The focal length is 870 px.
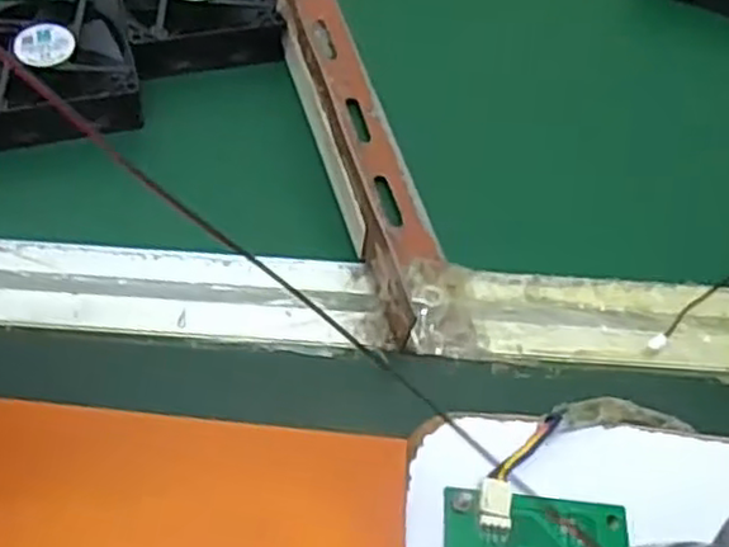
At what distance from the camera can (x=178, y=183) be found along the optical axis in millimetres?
430

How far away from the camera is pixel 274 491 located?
0.302 meters

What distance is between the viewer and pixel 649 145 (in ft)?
1.830

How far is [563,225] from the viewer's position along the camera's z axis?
0.577 meters

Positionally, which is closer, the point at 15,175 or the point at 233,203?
the point at 15,175

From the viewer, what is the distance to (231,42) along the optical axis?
0.446m

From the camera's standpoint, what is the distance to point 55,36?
407 mm

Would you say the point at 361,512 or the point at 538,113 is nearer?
the point at 361,512

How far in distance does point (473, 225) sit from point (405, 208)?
0.190 metres

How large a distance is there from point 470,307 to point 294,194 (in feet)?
0.403

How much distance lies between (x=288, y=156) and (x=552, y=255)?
0.212 m

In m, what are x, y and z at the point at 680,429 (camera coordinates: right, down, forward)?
(0.121, 0.061, 0.346)

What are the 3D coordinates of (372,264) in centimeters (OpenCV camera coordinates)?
(0.2, -0.4, 37.9)

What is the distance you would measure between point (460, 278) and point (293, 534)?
0.141 m

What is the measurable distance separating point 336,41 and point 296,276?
15.2cm

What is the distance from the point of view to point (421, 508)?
12.23 inches

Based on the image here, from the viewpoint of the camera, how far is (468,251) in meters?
0.590

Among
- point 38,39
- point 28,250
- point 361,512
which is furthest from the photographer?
point 38,39

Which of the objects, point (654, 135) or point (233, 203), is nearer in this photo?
point (233, 203)

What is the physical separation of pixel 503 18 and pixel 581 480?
34.5cm

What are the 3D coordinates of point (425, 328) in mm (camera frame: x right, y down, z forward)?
(25, 23, 367)

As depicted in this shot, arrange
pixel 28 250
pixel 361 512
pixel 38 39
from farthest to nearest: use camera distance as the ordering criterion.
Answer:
1. pixel 38 39
2. pixel 28 250
3. pixel 361 512

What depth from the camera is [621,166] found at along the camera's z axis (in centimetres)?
56.4
